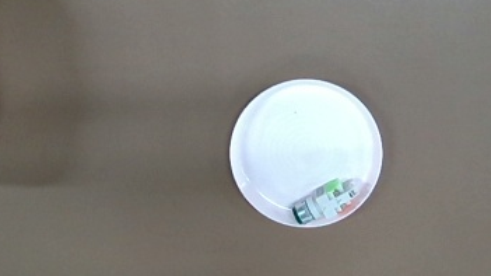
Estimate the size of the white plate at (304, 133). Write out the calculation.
Physical size ≈ 18.4 cm
Opposite edges: (253, 206), (359, 100)
Apparent size = √((359 - 253)² + (206 - 100)²) = 150 px
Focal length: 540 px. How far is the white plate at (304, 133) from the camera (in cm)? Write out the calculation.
Distance from the camera = focal length · physical size / apparent size = 540 · 18.4 / 150 = 66.2 cm
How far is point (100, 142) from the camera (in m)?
0.679
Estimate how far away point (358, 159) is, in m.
0.669
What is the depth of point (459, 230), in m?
0.687
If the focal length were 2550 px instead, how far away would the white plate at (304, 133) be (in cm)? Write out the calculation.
Distance from the camera = focal length · physical size / apparent size = 2550 · 18.4 / 150 = 312.8 cm
